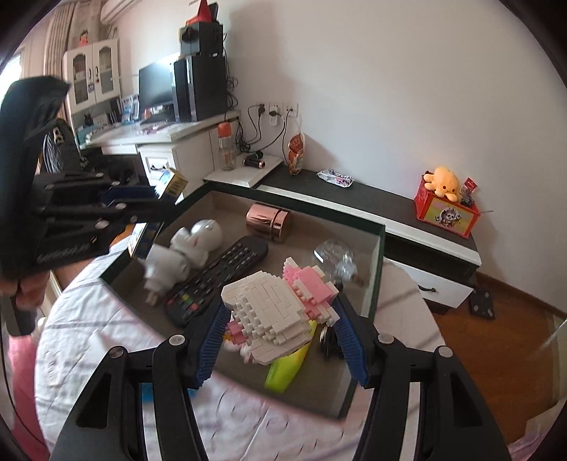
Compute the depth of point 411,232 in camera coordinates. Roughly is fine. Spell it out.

Eighty-three centimetres

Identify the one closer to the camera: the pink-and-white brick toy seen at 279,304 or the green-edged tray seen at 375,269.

The pink-and-white brick toy

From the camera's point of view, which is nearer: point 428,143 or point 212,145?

Point 428,143

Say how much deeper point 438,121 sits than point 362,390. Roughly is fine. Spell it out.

Fifty-six centimetres

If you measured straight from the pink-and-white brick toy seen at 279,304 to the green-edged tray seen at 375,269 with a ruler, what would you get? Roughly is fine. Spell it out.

Seventeen centimetres

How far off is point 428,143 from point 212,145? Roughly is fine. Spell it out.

One hundred twelve centimetres

